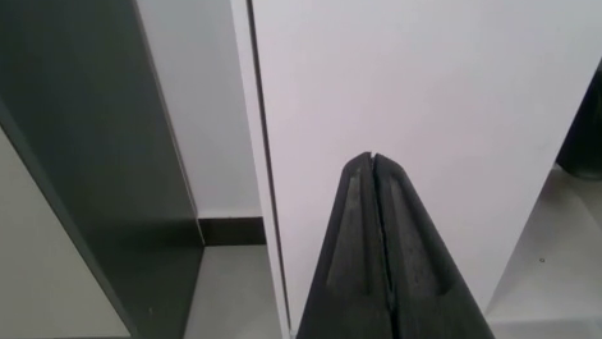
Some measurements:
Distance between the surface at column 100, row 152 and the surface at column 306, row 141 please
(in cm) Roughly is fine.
Measured point to point, the surface at column 100, row 152 and the surface at column 306, row 141 are 28 cm apart.

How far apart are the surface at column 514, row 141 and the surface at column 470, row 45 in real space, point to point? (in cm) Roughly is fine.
A string stretched from the surface at column 514, row 141 to the surface at column 470, row 45 would measure 11 cm.

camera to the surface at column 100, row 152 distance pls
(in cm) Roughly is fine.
Looking through the camera, the surface at column 100, row 152 is about 51 cm away.

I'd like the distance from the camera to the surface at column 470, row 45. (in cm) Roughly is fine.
The distance between the lens and the surface at column 470, row 45 is 30 cm.

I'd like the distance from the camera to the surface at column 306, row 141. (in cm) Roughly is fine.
In this image, the depth of the surface at column 306, row 141 is roughly 36 cm.

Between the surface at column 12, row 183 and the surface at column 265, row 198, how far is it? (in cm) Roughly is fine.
distance from the surface at column 265, row 198 to the surface at column 12, row 183 is roughly 22 cm

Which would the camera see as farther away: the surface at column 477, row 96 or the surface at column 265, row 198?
When the surface at column 477, row 96 and the surface at column 265, row 198 are compared by camera distance, the farther is the surface at column 265, row 198.

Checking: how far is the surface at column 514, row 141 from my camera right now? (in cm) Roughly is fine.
The range from the camera to the surface at column 514, row 141 is 36 cm.

